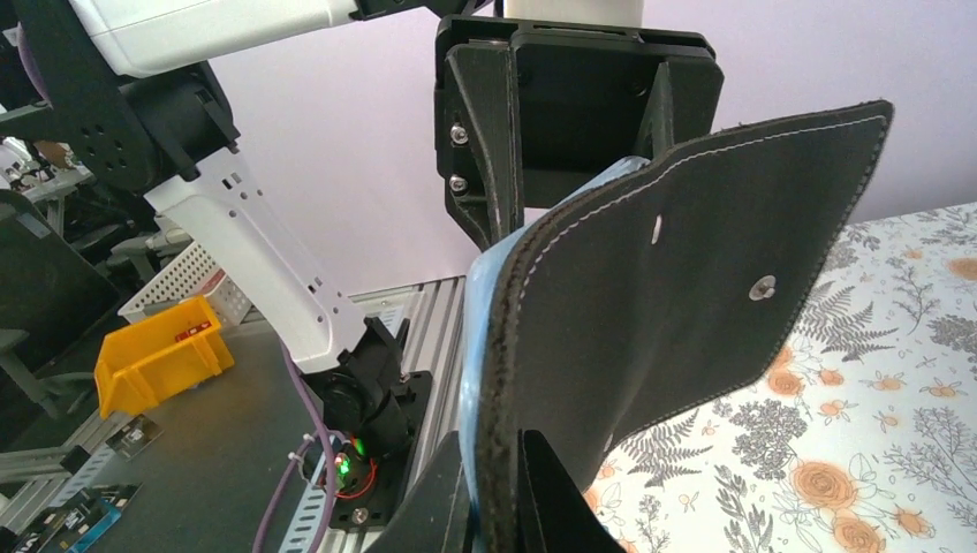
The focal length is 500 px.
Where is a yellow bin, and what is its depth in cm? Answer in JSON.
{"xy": [164, 354], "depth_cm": 69.0}
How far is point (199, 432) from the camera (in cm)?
65.4
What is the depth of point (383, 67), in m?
0.617
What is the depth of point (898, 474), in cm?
37.5
